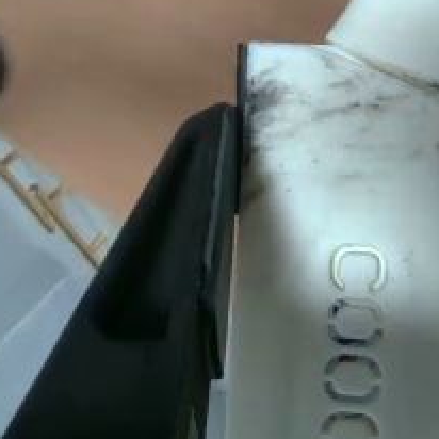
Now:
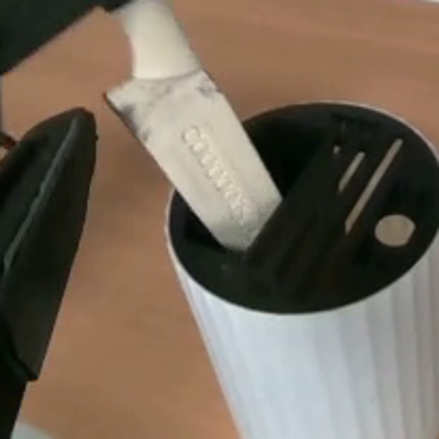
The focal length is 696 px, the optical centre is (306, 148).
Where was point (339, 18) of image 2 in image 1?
out of view
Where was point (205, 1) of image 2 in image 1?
out of view
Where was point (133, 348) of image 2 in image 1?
hidden
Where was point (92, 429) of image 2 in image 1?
hidden
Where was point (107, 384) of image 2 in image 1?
hidden
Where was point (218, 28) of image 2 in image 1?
out of view
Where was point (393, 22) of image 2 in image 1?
out of view
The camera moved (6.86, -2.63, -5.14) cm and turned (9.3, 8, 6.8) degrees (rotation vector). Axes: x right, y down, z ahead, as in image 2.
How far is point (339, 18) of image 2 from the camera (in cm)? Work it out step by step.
In image 1: out of view, so can't triangulate
Depth ≈ 82.4 cm
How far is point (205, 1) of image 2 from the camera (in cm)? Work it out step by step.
In image 1: out of view, so can't triangulate
Depth ≈ 90.2 cm
